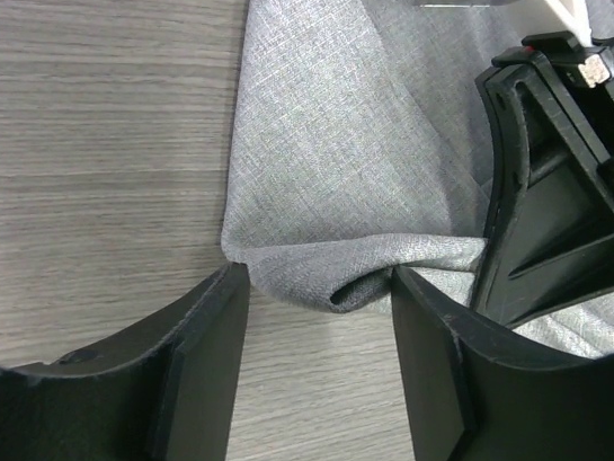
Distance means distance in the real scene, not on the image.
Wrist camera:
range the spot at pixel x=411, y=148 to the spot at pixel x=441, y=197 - 3 centimetres
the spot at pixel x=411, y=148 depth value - 22 centimetres
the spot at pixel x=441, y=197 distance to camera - 23 centimetres
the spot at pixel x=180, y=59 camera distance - 19 centimetres
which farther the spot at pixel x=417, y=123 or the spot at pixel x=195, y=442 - the spot at pixel x=417, y=123
